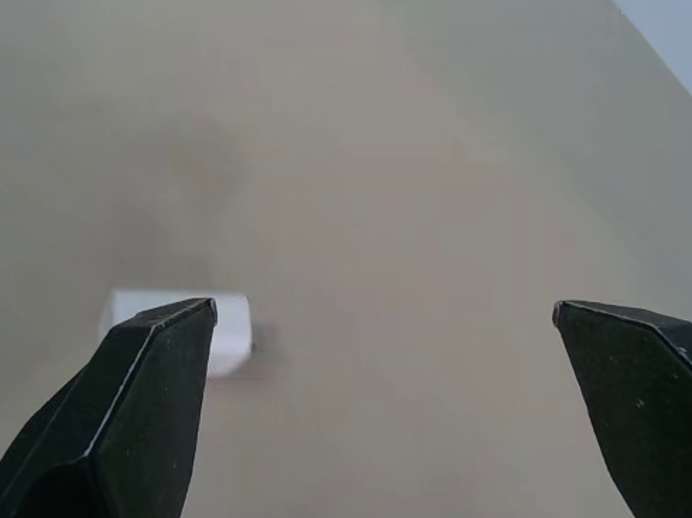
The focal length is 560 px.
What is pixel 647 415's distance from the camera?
75 mm

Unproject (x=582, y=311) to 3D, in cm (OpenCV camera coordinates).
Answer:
(3.9, 0.9, 9.3)

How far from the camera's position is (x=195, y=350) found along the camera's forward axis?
0.309ft

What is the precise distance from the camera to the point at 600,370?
0.09 meters

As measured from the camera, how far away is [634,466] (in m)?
0.08

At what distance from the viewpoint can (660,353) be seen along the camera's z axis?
7.3 cm

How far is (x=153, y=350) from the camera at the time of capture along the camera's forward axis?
7.3cm

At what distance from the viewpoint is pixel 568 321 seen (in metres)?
0.10

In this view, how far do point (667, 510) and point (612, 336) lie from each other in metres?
0.02

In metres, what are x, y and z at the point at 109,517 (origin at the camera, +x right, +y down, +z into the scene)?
(-0.026, 0.028, 0.061)

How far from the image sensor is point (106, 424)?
0.201 feet

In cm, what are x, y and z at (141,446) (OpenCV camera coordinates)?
(-2.5, 2.3, 6.9)

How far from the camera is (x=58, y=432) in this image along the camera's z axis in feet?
0.20

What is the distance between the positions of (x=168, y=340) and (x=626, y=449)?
0.223 ft
